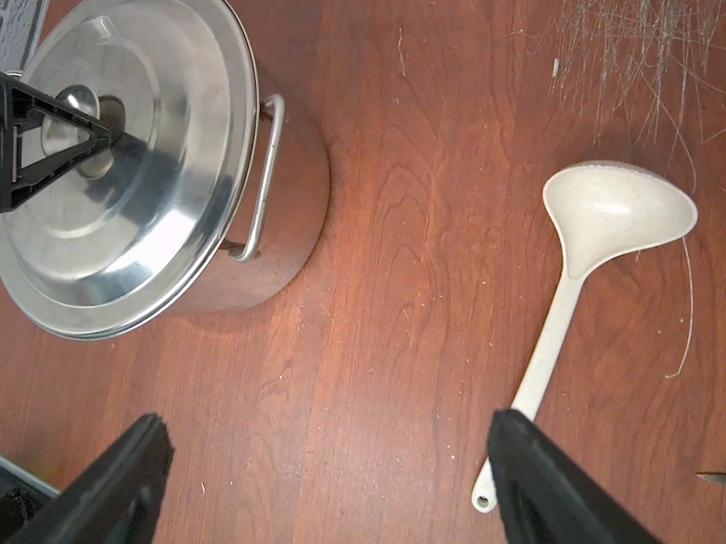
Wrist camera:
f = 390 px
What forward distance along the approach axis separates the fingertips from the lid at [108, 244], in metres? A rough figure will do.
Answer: about 0.16 metres
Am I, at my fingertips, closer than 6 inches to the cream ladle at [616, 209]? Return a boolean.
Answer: false
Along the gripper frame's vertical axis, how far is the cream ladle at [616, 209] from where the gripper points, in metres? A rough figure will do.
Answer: 0.03 metres down
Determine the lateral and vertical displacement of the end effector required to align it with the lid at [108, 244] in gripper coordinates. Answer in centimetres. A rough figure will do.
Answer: 15 centimetres to the left, 5 centimetres down
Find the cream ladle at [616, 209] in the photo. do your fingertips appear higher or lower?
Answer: lower
